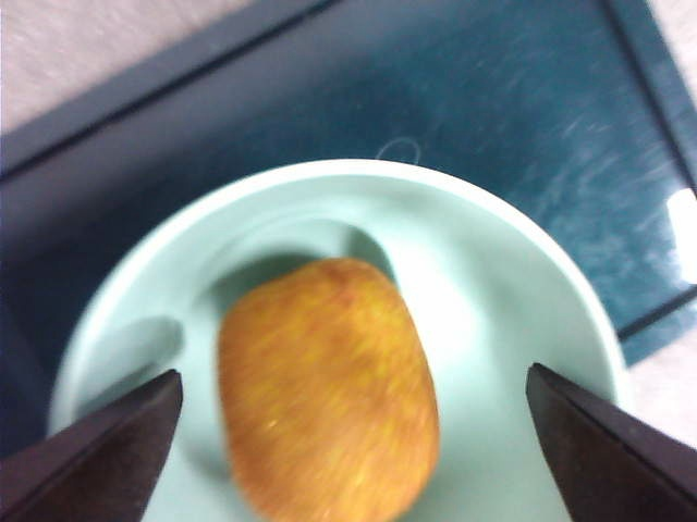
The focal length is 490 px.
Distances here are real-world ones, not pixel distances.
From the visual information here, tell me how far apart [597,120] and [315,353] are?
122 mm

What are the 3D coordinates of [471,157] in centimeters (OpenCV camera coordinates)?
(3.7, -3.4, 16.2)

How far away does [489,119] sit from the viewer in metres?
0.161

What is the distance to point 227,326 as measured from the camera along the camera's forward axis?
0.125 metres

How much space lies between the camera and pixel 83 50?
6.04 inches

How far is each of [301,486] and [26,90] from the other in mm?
143

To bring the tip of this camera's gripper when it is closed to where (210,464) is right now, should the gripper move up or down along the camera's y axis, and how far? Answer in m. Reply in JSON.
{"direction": "down", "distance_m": 0.032}

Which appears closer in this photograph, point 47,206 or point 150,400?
point 150,400

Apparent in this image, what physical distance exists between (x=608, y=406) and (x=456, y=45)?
117mm

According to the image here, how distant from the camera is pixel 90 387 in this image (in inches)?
4.11

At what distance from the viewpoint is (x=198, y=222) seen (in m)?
0.102

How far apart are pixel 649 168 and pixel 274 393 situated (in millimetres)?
142

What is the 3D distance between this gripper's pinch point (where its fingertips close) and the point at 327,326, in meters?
0.017

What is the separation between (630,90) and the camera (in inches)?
6.47

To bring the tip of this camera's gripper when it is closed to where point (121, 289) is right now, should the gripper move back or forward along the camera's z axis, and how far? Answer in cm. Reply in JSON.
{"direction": "back", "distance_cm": 2.4}

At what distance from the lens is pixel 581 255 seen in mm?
166

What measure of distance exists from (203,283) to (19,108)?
0.080m

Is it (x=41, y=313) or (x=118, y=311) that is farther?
(x=41, y=313)

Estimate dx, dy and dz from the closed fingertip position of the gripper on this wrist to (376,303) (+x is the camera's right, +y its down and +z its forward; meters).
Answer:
(0.004, -0.019, 0.003)

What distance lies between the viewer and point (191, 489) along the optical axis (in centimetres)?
14.0

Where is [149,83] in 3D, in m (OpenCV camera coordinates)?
(-0.062, -0.054, 0.150)

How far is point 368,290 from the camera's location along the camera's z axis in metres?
0.127

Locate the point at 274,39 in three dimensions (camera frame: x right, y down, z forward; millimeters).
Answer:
(-25, -69, 154)

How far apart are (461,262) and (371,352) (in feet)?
0.163

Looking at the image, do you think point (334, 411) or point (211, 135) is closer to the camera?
point (334, 411)
